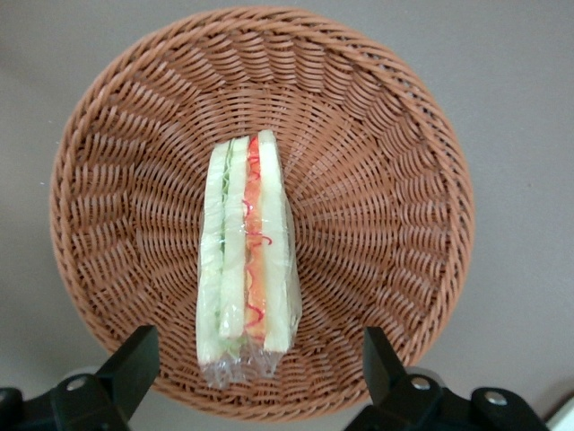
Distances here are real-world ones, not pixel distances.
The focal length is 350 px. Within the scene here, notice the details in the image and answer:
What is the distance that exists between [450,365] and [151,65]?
1.112 feet

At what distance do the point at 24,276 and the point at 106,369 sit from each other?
270 millimetres

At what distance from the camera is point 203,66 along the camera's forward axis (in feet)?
0.784

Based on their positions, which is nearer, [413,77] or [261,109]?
[413,77]

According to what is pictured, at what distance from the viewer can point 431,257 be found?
246 mm

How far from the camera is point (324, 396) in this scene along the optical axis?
263mm

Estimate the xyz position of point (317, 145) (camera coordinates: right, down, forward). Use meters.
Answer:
(0.022, -0.056, 0.265)

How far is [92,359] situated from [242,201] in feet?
0.800

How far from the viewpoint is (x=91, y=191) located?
255 mm

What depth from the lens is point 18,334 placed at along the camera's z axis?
327mm

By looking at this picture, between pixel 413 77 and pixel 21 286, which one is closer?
pixel 413 77

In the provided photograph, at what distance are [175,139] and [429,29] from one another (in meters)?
0.208

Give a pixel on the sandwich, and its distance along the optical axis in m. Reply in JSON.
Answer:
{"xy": [243, 261], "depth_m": 0.193}

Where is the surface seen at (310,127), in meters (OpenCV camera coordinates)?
(0.016, -0.070, 0.263)

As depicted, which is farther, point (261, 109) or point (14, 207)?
point (14, 207)

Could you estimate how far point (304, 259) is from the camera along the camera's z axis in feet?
0.932

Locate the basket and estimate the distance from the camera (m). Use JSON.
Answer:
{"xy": [387, 180], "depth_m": 0.269}

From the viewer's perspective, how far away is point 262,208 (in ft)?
0.684

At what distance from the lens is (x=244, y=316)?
0.586 ft
